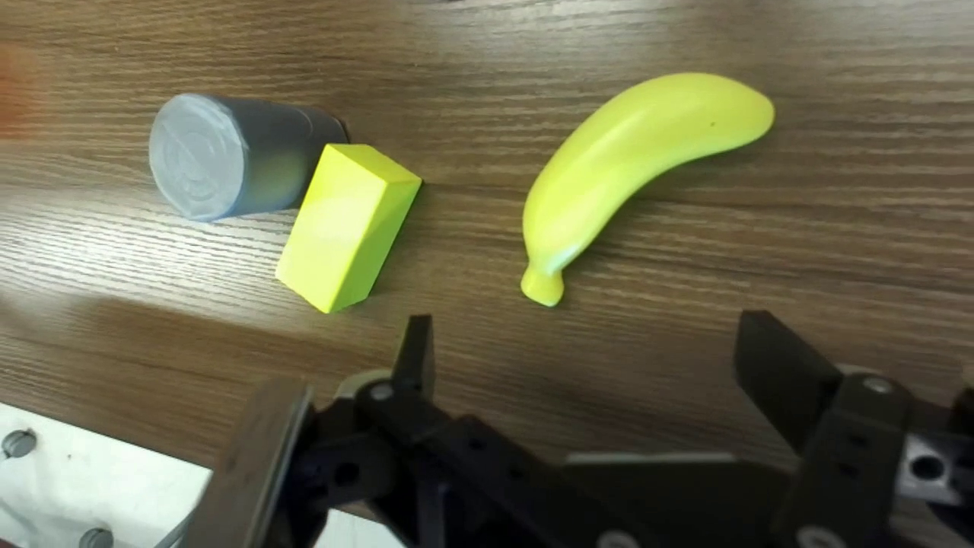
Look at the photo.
<question>In the actual world, the yellow-green block near column 363, row 187 is how far from the grey cylinder near column 234, row 147? (Unit: mm) Roughly is fine. Digits only.</question>
<answer>45</answer>
<question>Teleop here, how wide is the yellow-green block so I can set the jaws? (Unit: mm) Roughly is fine. Digits only.</question>
<answer>39</answer>
<question>Measure longest side of the yellow-green block. (Unit: mm) Roughly is fine. Digits only.</question>
<answer>67</answer>
